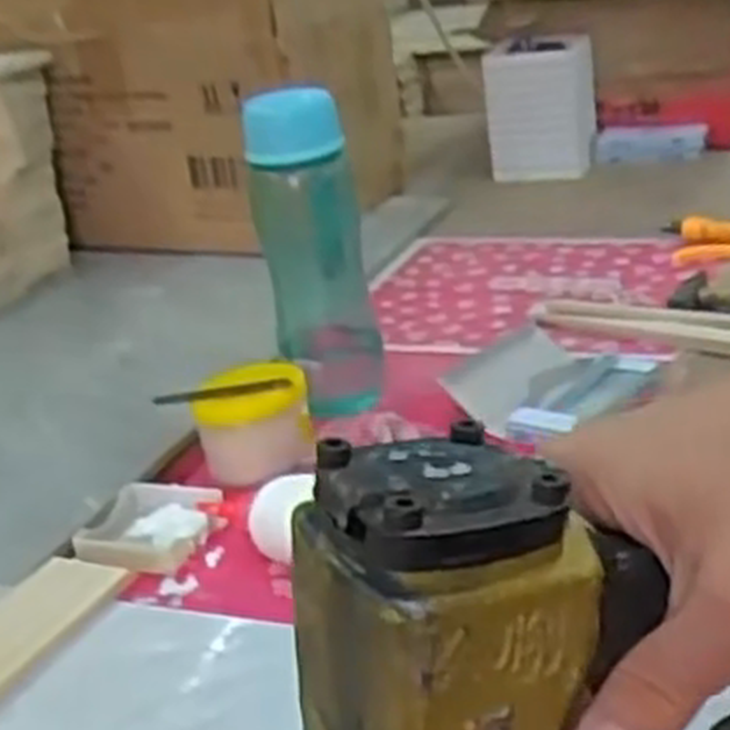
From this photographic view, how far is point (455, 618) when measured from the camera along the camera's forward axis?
24.9 cm

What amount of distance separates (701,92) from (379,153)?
1.260ft

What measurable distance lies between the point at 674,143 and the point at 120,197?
64.1cm

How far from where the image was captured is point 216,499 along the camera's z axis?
2.532 ft

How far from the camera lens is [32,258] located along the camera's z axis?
124.3cm

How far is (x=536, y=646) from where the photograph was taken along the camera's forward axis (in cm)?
26.1

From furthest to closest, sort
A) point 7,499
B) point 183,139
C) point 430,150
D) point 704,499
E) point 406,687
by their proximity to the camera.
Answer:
point 430,150 → point 183,139 → point 7,499 → point 704,499 → point 406,687

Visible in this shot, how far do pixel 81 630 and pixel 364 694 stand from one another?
419 millimetres

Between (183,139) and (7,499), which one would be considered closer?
(7,499)

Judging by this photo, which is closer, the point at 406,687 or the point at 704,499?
the point at 406,687

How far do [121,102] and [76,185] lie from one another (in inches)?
4.52

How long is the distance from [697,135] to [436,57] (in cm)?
105.4

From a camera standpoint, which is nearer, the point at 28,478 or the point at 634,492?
the point at 634,492

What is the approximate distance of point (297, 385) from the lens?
823mm

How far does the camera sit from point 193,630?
63.0 cm

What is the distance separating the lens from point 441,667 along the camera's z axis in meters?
0.251

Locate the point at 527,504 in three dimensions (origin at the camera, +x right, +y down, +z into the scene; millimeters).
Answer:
(36, 31, 261)

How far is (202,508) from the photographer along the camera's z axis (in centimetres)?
75.8

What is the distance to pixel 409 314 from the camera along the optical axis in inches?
41.44

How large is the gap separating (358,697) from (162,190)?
1.049m

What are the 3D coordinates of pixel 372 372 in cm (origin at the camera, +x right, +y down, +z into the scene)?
(0.6, 0.6, 91.6)

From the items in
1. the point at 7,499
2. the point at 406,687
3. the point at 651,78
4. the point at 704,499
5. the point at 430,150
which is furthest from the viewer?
the point at 430,150

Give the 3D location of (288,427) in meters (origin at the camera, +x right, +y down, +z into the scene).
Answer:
(-0.051, 0.041, 0.796)
